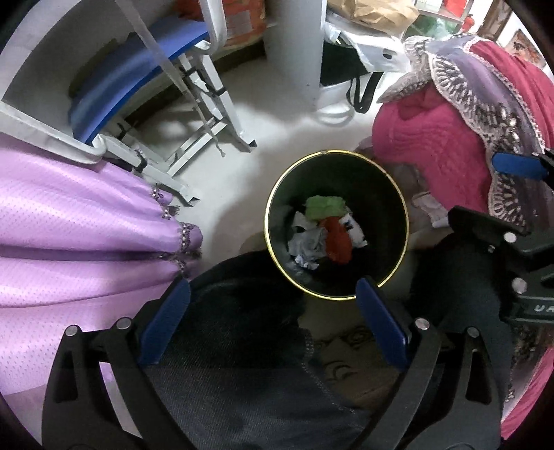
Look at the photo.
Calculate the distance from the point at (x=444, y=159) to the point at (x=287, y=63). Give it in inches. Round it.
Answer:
22 in
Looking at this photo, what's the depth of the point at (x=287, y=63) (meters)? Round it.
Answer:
0.55 m
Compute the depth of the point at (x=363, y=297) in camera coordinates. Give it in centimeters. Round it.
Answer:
9 cm
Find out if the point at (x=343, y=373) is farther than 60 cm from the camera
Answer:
no
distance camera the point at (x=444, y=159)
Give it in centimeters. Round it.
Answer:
23 cm
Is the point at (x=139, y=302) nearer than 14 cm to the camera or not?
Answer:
no
